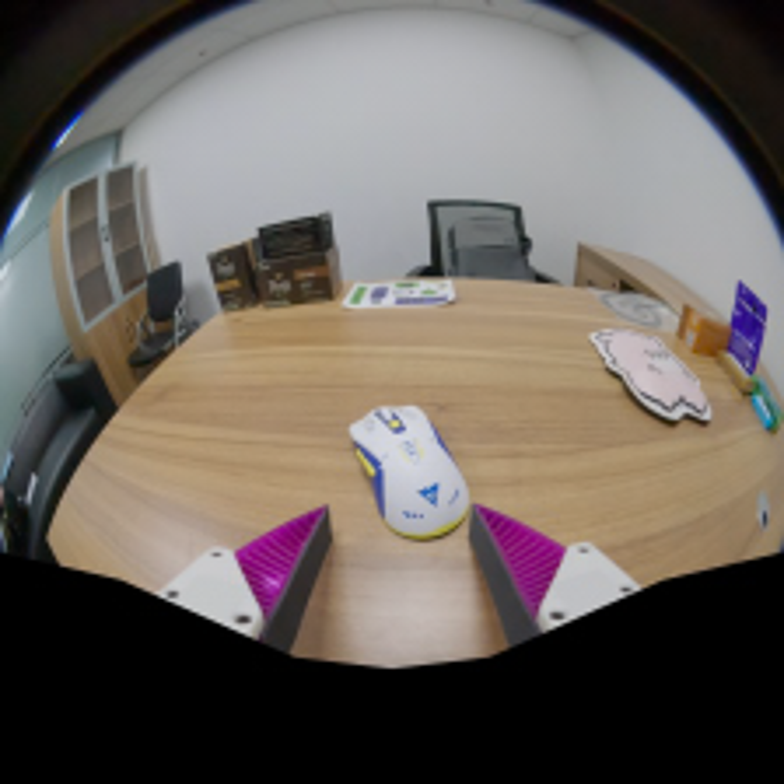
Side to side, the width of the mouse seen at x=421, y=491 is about 56 mm.
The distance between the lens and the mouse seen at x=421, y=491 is 191 mm.
